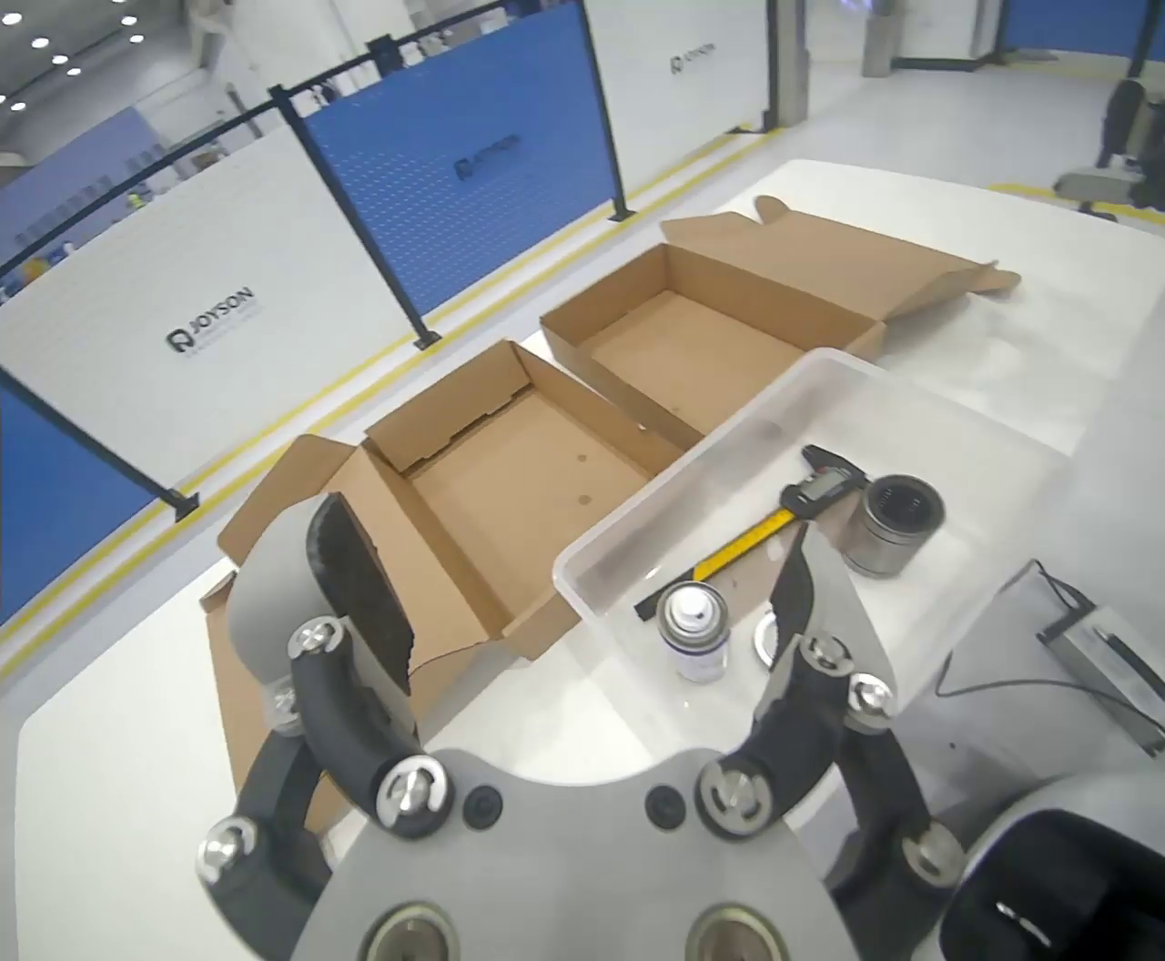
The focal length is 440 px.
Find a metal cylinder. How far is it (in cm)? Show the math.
Position in the image: (899, 511)
Edges: (861, 501), (917, 549)
Size in pixels = √((917 − 861)² + (549 − 501)²) = 74 px
Physical size ≈ 4.6 cm
Distance from the camera = focal length × physical size / size in pixels = 440 × 4.6 / 74 = 27.4 cm
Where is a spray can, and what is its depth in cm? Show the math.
Position in the image: (693, 612)
Edges: (660, 632), (729, 632)
Size in pixels = 729 − 660 = 69 px
Physical size ≈ 3.9 cm
Distance from the camera = focal length × physical size / size in pixels = 440 × 3.9 / 69 = 24.9 cm
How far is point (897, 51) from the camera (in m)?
2.80
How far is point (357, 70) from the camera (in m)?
1.78
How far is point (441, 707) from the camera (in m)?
0.36
